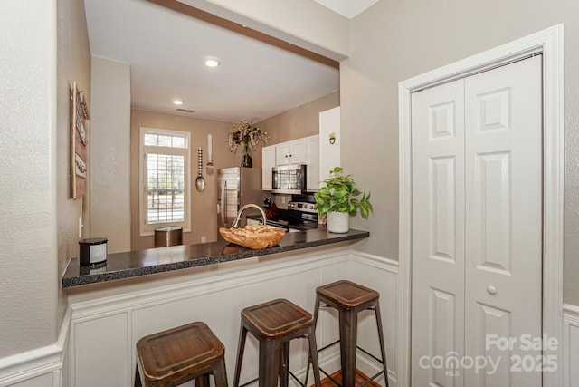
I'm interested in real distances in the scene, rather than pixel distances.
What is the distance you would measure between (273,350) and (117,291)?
2.61ft

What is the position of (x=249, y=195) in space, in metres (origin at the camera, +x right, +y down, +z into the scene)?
(-0.67, 0.03, 4.62)

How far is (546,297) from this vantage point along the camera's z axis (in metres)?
1.29

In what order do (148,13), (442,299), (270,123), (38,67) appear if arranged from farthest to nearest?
(270,123)
(148,13)
(442,299)
(38,67)

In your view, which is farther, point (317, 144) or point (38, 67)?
point (317, 144)

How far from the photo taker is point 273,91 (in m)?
3.79

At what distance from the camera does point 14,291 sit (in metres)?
0.90

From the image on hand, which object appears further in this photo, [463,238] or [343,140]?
[343,140]

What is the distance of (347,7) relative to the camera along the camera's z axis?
215cm

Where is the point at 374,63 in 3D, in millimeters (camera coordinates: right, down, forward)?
(632, -956, 2066)

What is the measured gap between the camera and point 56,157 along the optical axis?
3.18ft

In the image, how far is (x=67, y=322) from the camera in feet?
3.75

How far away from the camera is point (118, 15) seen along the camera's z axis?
6.98 ft

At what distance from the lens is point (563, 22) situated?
125cm

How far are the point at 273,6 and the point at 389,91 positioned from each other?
0.96 meters

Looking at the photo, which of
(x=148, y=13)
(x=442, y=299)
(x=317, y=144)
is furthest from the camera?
(x=317, y=144)

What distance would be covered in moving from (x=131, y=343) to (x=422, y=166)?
1916 mm

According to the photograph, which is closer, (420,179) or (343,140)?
(420,179)

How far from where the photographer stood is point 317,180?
139 inches

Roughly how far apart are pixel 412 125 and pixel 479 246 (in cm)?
83

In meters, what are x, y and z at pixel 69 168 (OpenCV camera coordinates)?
(-0.97, -0.11, 1.23)

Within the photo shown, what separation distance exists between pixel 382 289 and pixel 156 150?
4.26 meters

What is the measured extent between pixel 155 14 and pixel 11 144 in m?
1.72
